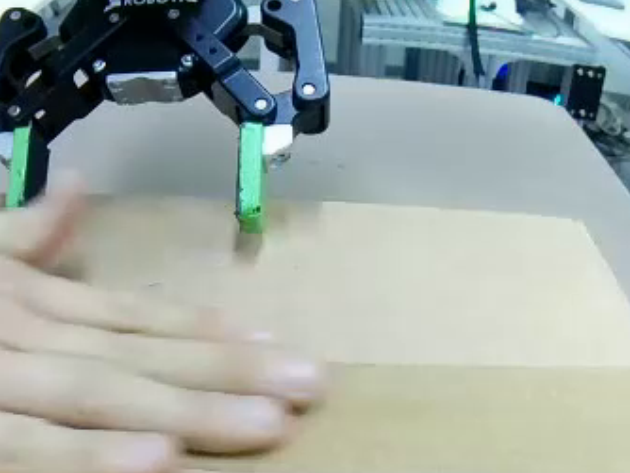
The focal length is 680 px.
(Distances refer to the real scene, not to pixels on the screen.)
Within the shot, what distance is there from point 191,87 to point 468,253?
12.1cm

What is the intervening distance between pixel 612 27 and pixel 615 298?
61.75 inches

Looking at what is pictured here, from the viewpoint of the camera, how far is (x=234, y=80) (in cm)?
24.0

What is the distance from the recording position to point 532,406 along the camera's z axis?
0.601ft

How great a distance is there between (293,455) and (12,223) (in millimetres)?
113

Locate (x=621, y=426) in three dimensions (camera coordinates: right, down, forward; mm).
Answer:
(89, 51, 176)

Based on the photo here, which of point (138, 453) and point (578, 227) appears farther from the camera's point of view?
point (578, 227)

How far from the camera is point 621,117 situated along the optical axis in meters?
2.789

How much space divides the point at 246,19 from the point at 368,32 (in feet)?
4.201

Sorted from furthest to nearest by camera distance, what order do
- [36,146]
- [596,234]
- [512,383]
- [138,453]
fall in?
[596,234] > [36,146] > [512,383] > [138,453]

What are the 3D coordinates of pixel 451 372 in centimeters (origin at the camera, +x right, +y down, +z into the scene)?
(4.1, 3.9, 19.6)

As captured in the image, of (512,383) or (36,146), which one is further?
(36,146)

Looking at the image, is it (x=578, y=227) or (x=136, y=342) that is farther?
(x=578, y=227)

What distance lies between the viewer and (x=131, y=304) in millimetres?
197

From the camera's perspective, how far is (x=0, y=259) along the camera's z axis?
0.188m

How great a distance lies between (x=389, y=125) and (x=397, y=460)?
1.566ft

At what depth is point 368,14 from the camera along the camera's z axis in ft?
5.018

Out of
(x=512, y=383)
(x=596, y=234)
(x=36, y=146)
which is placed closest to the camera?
(x=512, y=383)

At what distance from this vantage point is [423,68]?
6.740 ft

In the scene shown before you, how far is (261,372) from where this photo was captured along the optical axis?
0.603 feet

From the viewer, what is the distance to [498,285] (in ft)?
0.776

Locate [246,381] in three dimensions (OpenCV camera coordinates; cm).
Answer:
(-1.9, 4.0, 18.3)

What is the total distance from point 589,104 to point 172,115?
1292 mm
